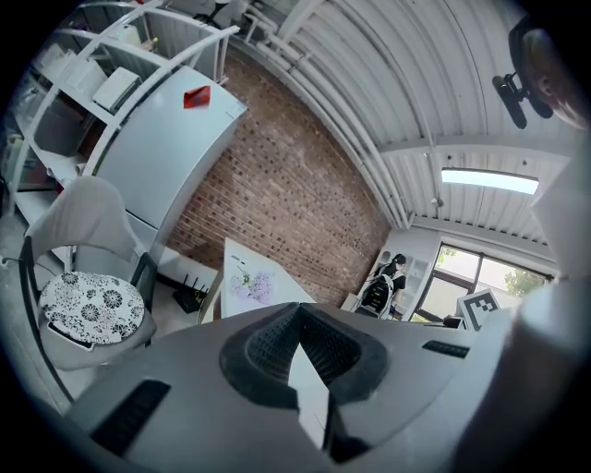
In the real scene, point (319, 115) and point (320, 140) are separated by 35 cm, point to point.
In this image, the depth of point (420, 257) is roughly 222 cm.
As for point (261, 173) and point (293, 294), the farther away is point (261, 173).
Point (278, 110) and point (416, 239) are 334 cm apart.
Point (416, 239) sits 244 cm from the camera.
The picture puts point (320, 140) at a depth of 160 cm.
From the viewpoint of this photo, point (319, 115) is 146 cm away.
